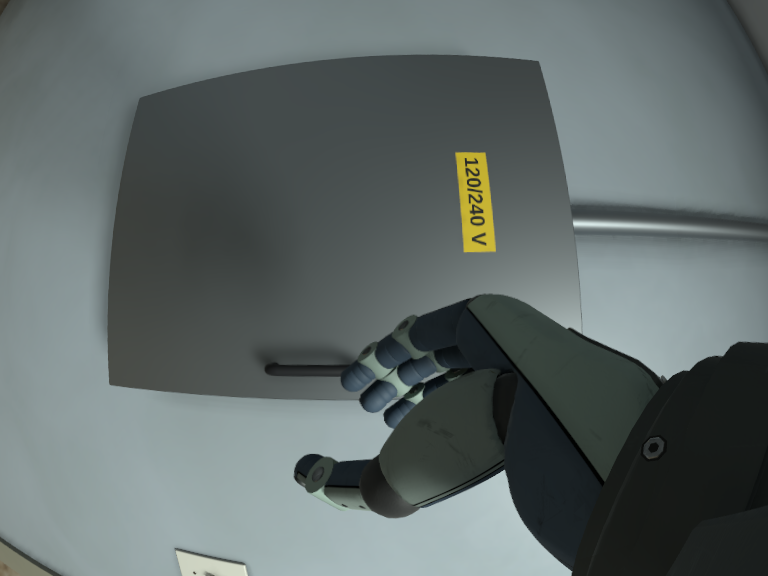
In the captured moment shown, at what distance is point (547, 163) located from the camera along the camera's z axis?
34.1 cm

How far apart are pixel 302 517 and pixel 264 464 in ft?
0.275

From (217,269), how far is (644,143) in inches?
23.43

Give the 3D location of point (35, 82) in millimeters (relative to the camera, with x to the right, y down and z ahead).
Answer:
(-824, -486, 516)

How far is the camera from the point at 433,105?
352 millimetres

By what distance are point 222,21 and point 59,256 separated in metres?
0.483

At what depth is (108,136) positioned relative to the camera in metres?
0.477

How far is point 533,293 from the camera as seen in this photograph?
12.90 inches

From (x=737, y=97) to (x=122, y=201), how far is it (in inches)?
41.80

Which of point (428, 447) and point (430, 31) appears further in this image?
point (430, 31)

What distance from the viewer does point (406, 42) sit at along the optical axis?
470 millimetres

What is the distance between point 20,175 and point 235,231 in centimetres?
63.6

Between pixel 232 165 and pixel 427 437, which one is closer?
pixel 427 437

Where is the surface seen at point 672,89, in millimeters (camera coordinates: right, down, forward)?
(499, -343, 450)

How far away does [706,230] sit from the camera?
384 millimetres

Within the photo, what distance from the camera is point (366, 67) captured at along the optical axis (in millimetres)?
361

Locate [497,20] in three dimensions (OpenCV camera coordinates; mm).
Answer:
(179, -423, 471)

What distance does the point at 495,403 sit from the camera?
0.075m

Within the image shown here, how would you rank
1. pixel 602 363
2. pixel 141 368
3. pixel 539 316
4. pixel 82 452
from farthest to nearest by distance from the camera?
pixel 82 452, pixel 141 368, pixel 539 316, pixel 602 363

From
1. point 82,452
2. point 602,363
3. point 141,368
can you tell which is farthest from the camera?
point 82,452

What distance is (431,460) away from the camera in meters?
0.076

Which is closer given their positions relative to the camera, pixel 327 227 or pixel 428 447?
pixel 428 447

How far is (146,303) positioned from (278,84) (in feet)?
0.907
